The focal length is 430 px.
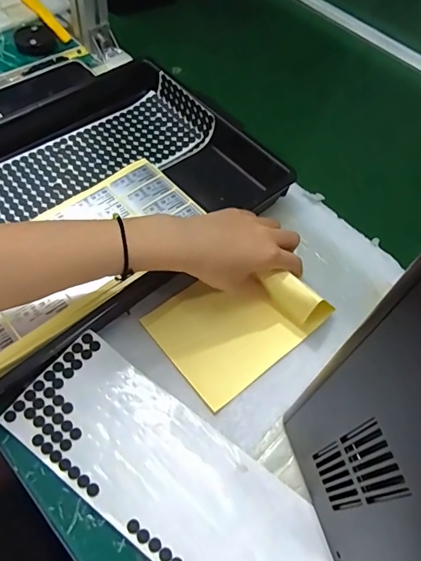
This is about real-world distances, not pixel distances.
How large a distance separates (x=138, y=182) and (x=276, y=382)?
0.871ft

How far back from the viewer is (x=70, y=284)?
0.36 m

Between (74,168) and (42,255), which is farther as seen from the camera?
(74,168)

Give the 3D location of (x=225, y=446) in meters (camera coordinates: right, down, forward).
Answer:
(0.013, 0.146, 0.383)

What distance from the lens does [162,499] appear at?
35.7 cm

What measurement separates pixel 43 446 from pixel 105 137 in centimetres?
37.4

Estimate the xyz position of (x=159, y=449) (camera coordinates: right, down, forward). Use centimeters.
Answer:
(-4.4, 14.6, 37.6)

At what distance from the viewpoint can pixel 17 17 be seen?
2.318 feet

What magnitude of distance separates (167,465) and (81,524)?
0.08 m

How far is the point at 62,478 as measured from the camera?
0.36 metres

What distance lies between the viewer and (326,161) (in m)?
1.64

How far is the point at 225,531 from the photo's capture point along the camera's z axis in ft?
1.15

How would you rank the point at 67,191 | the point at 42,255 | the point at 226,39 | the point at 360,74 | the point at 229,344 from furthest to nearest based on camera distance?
the point at 360,74
the point at 226,39
the point at 67,191
the point at 229,344
the point at 42,255

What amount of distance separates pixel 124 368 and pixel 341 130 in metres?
1.46

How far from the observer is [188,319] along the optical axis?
0.45m

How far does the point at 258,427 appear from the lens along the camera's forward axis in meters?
0.40

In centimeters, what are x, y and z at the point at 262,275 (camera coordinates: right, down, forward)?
(5.2, -0.5, 43.5)

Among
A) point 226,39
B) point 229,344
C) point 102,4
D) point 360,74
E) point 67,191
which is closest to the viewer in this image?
point 229,344

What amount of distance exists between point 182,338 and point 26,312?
148 mm

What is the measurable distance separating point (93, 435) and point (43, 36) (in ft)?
1.97

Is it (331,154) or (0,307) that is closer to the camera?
(0,307)

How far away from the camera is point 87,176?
1.705 feet

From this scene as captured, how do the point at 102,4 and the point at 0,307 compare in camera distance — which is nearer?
the point at 0,307
